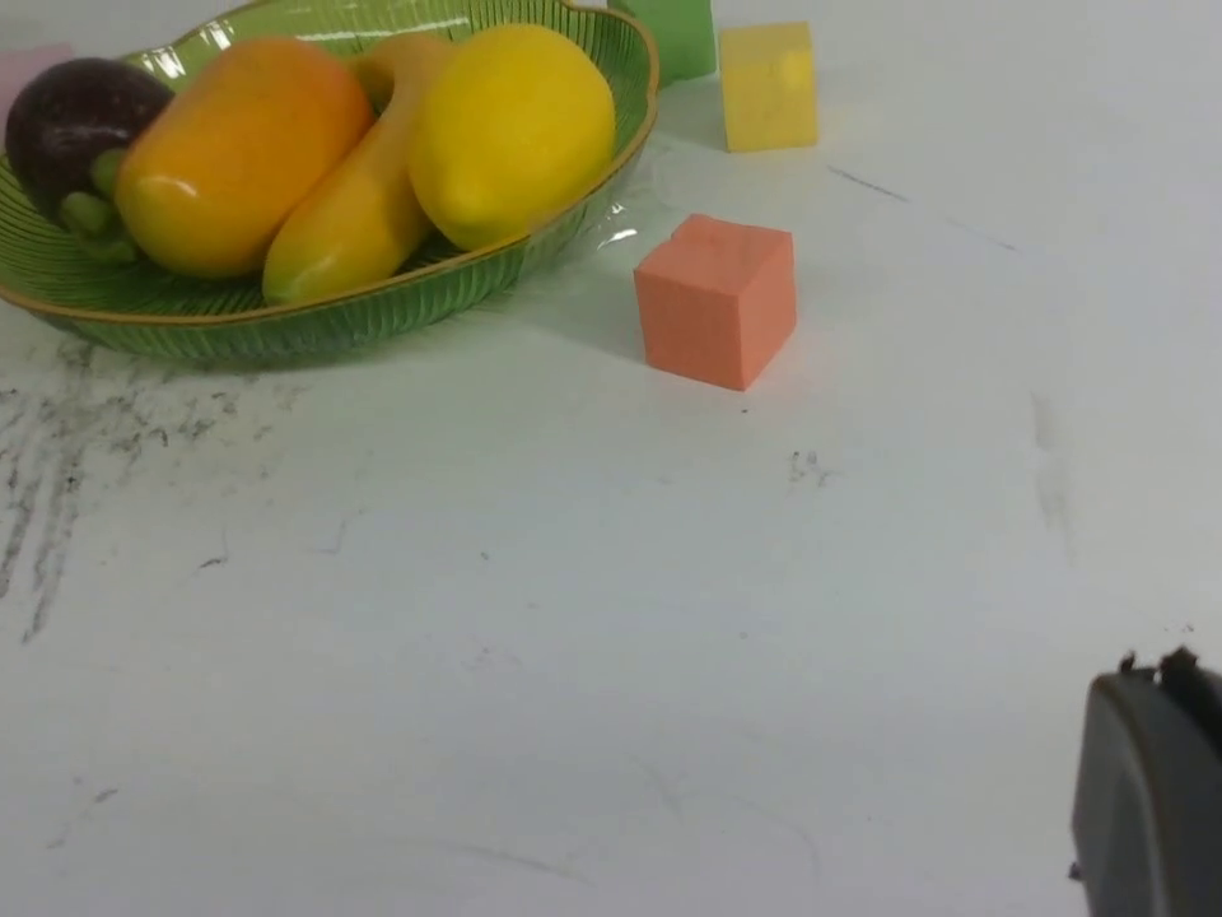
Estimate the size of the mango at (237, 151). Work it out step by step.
Actual size ≈ 9.5 cm
Endpoints: (153, 260), (319, 47)
Apparent size = √((319 − 153)² + (260 − 47)²) = 270 px
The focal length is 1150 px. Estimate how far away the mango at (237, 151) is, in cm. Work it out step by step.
Depth = focal length × actual size / apparent size = 1150 × 9.5 / 270 = 40.5 cm
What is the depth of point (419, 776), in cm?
25.8
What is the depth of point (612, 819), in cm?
24.5
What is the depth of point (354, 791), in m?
0.257
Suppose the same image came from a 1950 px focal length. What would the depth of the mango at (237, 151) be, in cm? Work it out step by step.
Depth = focal length × actual size / apparent size = 1950 × 9.5 / 270 = 68.6 cm
